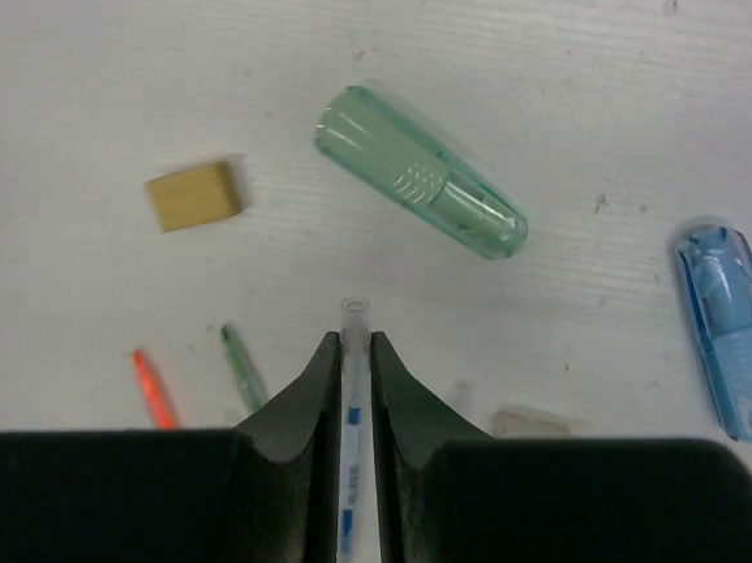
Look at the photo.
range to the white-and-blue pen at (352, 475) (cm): 23.8
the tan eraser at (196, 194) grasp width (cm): 2.2
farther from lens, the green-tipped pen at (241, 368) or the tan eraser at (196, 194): green-tipped pen
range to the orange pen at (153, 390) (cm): 24.8
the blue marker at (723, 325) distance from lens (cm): 17.7
